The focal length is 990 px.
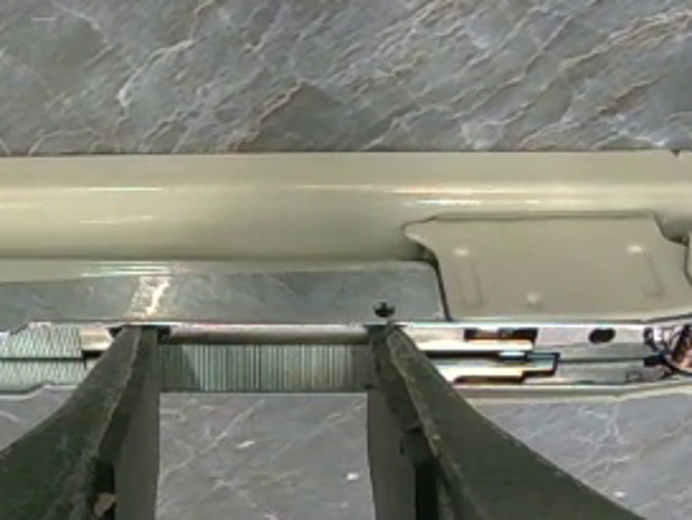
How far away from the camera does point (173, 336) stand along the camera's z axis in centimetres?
14.3

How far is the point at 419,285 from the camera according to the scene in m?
0.147

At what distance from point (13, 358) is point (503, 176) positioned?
0.079 metres

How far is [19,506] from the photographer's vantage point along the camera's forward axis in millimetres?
83

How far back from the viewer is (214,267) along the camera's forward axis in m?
0.148

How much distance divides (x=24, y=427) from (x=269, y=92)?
94 millimetres

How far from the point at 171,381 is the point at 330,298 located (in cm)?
2.7

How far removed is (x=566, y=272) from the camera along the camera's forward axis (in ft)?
0.486

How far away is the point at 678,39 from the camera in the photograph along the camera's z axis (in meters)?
0.149

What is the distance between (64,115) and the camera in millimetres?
148

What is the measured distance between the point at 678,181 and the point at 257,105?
66mm

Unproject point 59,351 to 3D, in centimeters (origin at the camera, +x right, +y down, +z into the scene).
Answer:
(-4.2, 1.3, 14.5)

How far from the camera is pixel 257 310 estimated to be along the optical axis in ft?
0.469

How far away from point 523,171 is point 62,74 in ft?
0.236

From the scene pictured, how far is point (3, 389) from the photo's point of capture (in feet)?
0.492

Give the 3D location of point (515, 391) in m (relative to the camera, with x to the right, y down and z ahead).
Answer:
(0.026, 0.020, 0.155)

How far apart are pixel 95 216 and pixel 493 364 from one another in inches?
2.54

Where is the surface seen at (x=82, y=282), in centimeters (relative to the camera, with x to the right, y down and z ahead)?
(-3.9, 0.3, 14.6)
